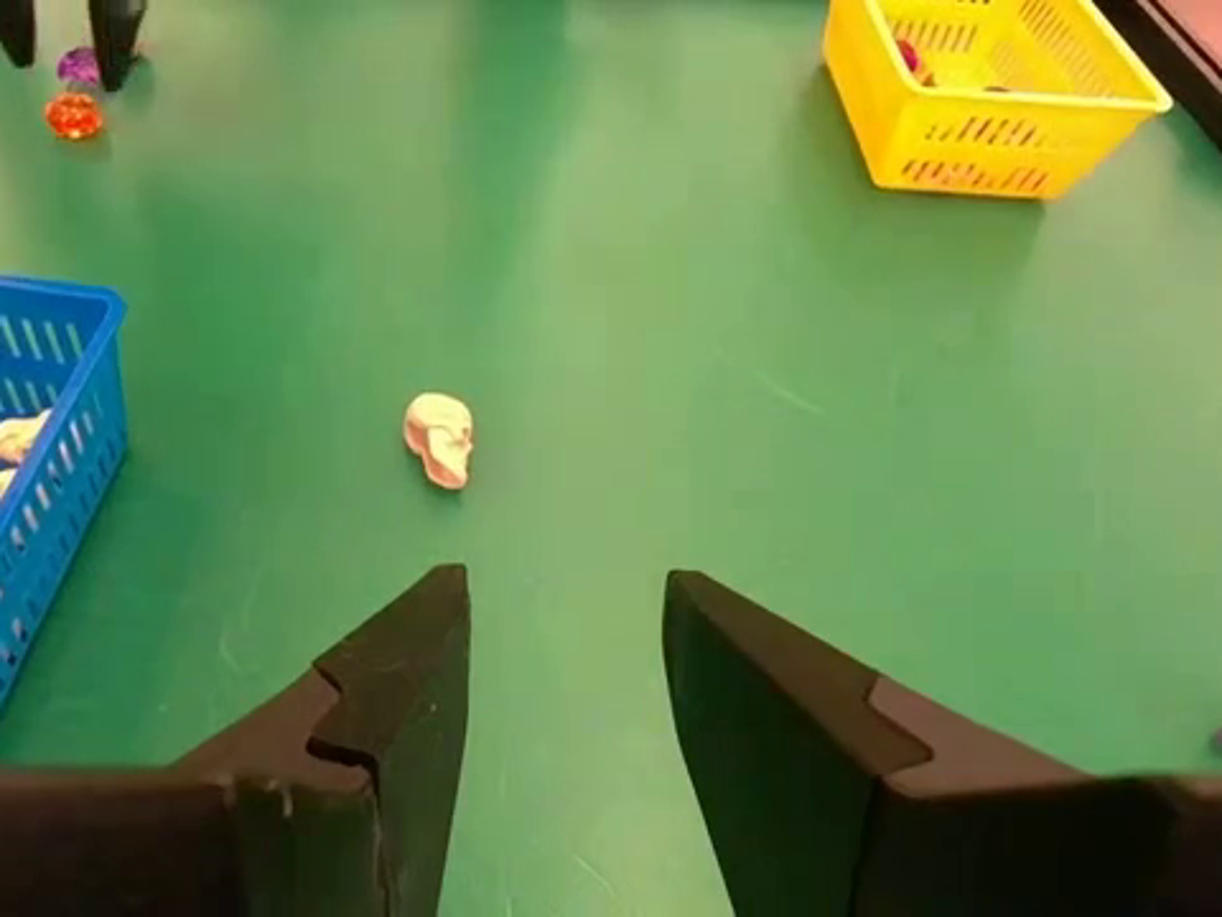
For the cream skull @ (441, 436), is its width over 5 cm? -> no
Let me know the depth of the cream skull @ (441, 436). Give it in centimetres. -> 26.7
